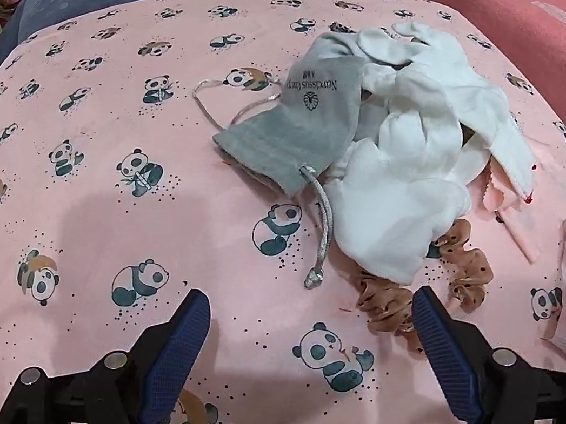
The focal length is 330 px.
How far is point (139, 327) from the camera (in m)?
0.135
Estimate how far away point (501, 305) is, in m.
0.157
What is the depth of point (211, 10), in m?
0.309
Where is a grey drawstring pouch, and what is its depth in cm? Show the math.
Position in the image: (311, 124)
Edges: (249, 171), (363, 69)
Apparent span = sqrt((363 - 249)^2 + (171 - 69)^2) = 153 px
True span ≈ 8.1 cm
Depth = focal length * true span / apparent span = 330 * 8.1 / 153 = 17.5 cm
